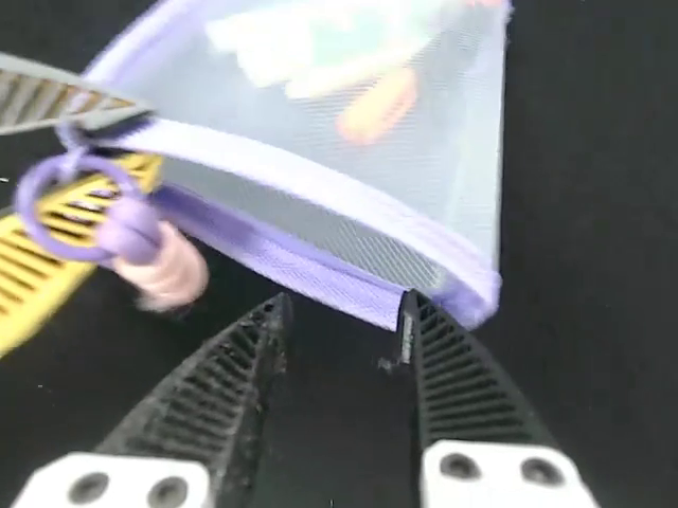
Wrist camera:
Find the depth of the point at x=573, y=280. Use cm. approximately 25.7 cm
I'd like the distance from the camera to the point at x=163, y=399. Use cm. approximately 9.2 cm
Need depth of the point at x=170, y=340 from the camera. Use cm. approximately 23.6 cm
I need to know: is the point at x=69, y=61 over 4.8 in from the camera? yes
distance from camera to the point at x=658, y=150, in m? approximately 0.266 m
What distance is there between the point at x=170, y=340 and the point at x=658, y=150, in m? approximately 0.279 m
